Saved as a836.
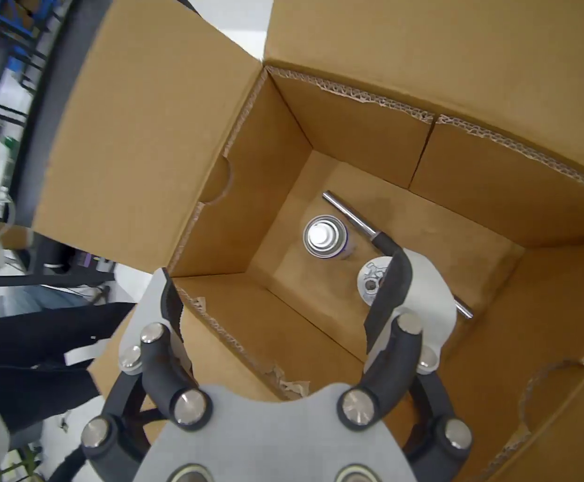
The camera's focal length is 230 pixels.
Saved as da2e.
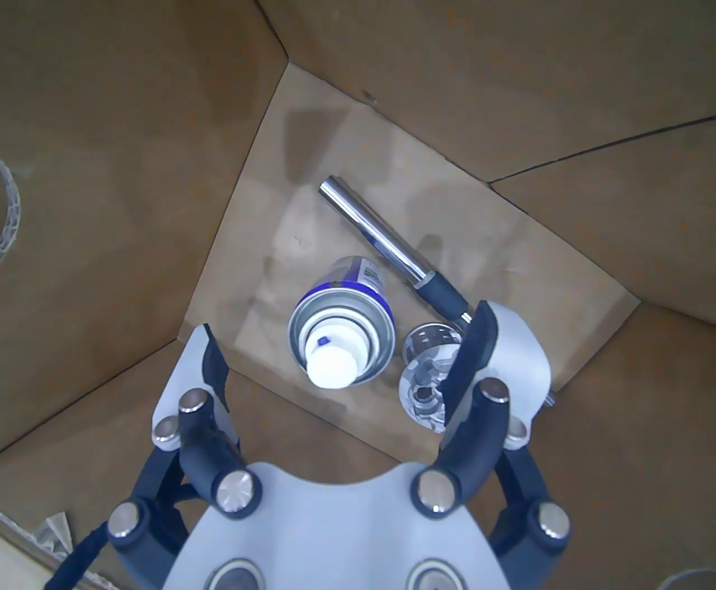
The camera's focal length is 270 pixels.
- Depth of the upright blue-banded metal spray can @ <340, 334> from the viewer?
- About 10.2 cm.
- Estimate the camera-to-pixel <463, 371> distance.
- About 8.9 cm.
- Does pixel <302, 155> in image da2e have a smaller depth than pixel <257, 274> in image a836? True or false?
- True.
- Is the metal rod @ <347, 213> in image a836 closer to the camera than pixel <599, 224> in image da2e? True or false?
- False.
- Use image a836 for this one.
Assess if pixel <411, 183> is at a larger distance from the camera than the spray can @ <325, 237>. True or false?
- True.
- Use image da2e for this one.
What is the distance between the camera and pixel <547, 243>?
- About 18.0 cm.
